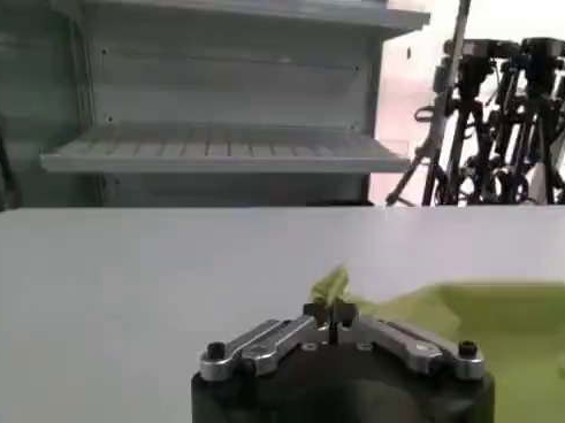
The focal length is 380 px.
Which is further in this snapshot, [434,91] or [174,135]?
[434,91]

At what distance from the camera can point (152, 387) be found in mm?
235

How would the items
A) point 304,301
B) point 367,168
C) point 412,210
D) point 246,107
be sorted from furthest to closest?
point 246,107
point 367,168
point 412,210
point 304,301

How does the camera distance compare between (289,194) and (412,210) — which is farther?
(289,194)

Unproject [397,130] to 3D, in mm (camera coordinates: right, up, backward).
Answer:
(429, 302, -1392)

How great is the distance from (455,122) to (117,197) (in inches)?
44.64

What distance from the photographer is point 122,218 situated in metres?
0.458

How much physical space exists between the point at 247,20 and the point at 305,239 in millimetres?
969

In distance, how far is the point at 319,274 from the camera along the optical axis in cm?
36.2

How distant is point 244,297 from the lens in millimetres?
325

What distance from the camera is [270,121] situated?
4.222 ft

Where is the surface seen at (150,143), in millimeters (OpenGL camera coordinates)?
(-350, 182, -1035)

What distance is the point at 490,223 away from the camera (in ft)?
1.610

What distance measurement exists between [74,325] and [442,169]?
119.8 centimetres

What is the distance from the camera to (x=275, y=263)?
14.82 inches

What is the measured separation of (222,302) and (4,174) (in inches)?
27.80

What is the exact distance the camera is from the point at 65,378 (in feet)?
0.788
